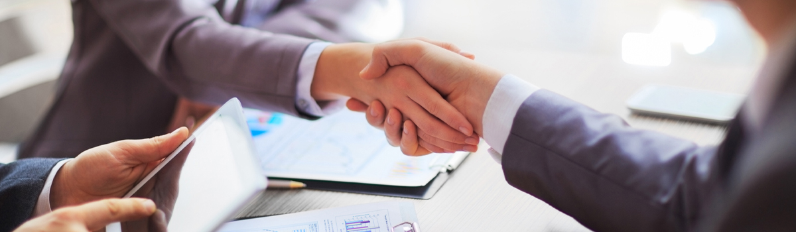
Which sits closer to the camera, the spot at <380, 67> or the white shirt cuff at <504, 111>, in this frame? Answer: the white shirt cuff at <504, 111>
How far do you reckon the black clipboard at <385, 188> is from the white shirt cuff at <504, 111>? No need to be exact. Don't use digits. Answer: fifteen centimetres
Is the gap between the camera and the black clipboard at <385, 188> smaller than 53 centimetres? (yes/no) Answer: no
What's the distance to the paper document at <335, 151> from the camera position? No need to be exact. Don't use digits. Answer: seventy-eight centimetres
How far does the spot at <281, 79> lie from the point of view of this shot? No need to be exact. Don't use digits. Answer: eighty-one centimetres
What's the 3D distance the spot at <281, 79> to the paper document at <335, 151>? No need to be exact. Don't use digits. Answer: twelve centimetres
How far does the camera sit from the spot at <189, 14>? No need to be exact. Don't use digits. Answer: eighty-nine centimetres
